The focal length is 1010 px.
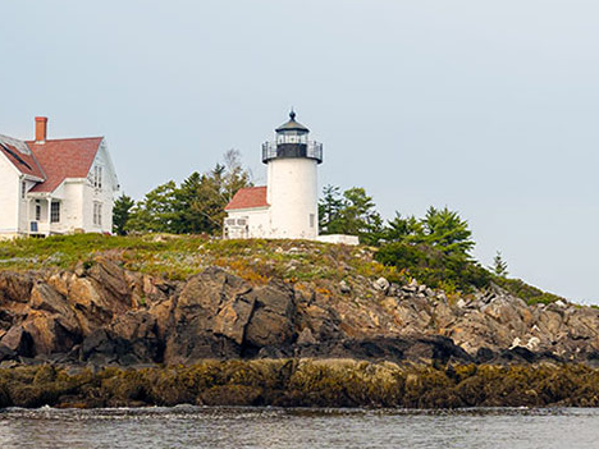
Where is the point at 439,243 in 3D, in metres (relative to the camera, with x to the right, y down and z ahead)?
(7.79, 1.07, 56.88)

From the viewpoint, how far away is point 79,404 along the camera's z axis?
32.4 meters

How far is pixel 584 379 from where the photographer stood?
121 feet

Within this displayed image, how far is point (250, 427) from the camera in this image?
28.3 m

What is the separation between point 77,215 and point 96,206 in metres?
2.06

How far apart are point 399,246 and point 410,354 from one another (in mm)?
14722

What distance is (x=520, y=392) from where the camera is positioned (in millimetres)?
35554

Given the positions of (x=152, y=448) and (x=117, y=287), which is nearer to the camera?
(x=152, y=448)

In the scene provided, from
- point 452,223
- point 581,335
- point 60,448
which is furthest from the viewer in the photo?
point 452,223

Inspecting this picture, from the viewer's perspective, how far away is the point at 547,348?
44201mm

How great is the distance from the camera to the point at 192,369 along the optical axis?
112 ft

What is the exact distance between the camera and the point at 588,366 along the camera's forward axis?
1585 inches

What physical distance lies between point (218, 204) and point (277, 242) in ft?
47.8

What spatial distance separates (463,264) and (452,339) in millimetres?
11238

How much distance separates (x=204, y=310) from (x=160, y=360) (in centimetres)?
258

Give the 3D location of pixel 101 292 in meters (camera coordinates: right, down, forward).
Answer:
(-7.94, 2.72, 40.29)

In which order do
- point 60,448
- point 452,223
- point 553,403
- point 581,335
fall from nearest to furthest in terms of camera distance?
point 60,448, point 553,403, point 581,335, point 452,223

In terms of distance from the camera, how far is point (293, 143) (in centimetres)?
5438

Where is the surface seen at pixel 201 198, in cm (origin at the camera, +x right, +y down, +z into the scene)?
(-638, -167, 6579)

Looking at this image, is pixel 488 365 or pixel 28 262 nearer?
pixel 488 365

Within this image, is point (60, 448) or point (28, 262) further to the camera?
point (28, 262)

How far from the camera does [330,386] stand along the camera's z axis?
3412 centimetres

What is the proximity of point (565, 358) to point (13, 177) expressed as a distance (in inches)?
1193
